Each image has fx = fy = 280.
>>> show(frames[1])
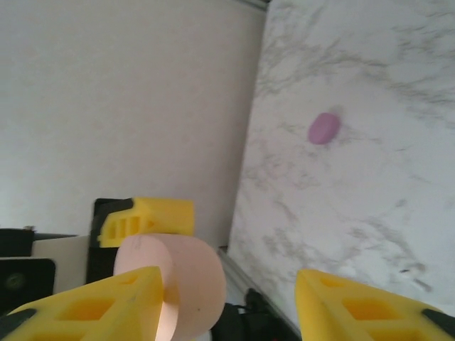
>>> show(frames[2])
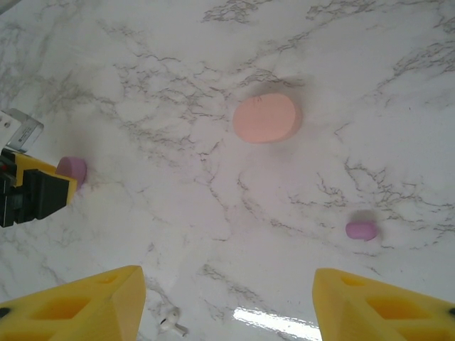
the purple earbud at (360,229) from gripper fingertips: 15.3 cm.
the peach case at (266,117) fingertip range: 16.7 cm.
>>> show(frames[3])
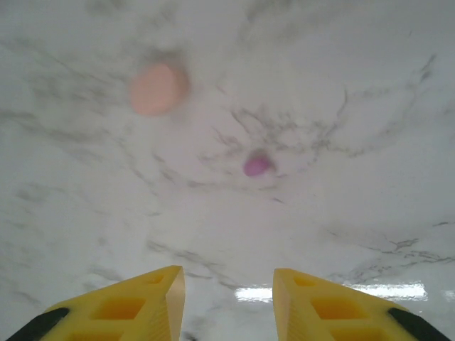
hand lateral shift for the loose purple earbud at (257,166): Right: 2.2 cm.
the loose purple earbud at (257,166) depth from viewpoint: 23.1 cm.
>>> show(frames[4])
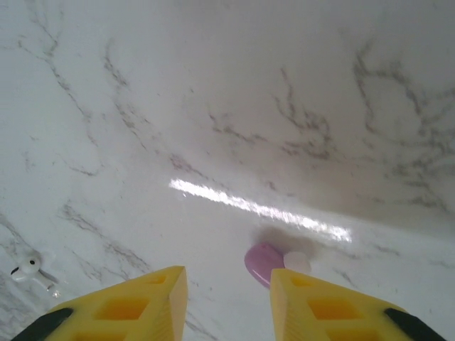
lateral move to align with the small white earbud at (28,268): Left: 15.3 cm.
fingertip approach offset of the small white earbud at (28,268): 8.6 cm.
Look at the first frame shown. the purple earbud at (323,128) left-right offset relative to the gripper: Right: 15.9 cm.
